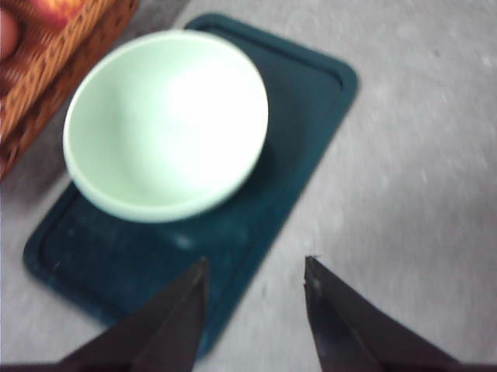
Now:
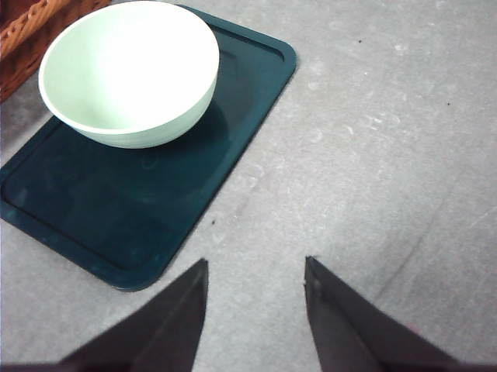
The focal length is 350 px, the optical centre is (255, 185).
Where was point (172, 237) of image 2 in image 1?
[219, 316]
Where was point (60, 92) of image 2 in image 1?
[91, 156]
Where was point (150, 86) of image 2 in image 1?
[188, 126]
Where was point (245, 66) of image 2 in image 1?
[296, 93]
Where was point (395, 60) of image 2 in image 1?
[482, 79]
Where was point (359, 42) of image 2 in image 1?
[437, 54]
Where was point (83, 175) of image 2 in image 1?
[122, 236]
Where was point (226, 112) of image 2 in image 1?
[275, 156]
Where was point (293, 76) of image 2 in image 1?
[353, 105]
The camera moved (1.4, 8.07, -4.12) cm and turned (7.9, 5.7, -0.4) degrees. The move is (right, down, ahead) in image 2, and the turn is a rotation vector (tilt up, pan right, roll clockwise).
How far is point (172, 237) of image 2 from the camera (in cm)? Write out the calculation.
Match in image 1: (219, 316)
Lens distortion: small
Corrected for the turn = (219, 316) rotated by (-7.9, -5.7, 0.4) degrees = (179, 377)
Shift in y = 377 - 237 = 140 px
Pixels from centre = 377 - 185 = 192 px
Depth = (focal length · move down - pixels from centre · move ahead) / shift = (350 · 8.07 - 192 · (-4.12)) / 140 = (2824.5 - (-791.04)) / 140 = 3615.54 / 140 = 25.8 cm
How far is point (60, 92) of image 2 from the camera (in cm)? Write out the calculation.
Match in image 1: (91, 156)
Lens distortion: small
Corrected for the turn = (91, 156) rotated by (-7.9, -5.7, 0.4) degrees = (47, 203)
Shift in y = 203 - 92 = 111 px
Pixels from centre = 203 - 185 = 18 px
Depth = (focal length · move down - pixels from centre · move ahead) / shift = (350 · 8.07 - 18 · (-4.12)) / 111 = (2824.5 - (-74.16)) / 111 = 2898.66 / 111 = 26.1 cm
